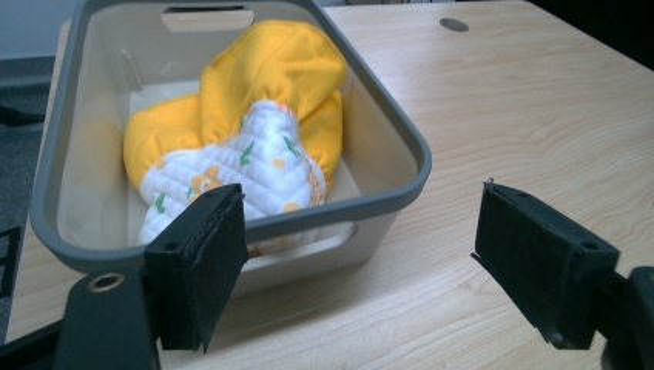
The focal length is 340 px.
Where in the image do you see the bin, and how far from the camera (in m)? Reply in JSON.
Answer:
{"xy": [389, 116], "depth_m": 0.224}

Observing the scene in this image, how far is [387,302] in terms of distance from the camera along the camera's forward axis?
0.735 feet

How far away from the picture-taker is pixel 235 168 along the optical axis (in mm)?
194

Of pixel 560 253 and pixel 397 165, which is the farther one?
pixel 397 165

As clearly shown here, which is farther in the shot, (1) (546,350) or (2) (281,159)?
(1) (546,350)

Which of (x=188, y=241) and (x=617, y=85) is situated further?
(x=617, y=85)

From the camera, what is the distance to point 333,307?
0.218 m

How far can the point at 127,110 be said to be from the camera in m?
0.304

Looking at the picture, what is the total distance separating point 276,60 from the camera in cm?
21.3

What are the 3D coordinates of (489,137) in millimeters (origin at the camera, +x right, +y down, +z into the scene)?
(173, -51, 356)

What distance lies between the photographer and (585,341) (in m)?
0.070

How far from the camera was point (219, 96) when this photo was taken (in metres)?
0.248

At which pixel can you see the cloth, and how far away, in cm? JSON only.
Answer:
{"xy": [270, 77], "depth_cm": 20.4}

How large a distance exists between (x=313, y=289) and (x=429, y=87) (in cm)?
29.6

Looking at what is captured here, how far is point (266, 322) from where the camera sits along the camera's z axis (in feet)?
0.677

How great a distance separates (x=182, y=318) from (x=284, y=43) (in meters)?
0.198

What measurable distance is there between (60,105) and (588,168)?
44.7cm

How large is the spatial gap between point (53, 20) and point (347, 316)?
149.3 cm

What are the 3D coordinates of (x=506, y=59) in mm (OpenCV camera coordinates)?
(262, -184, 486)
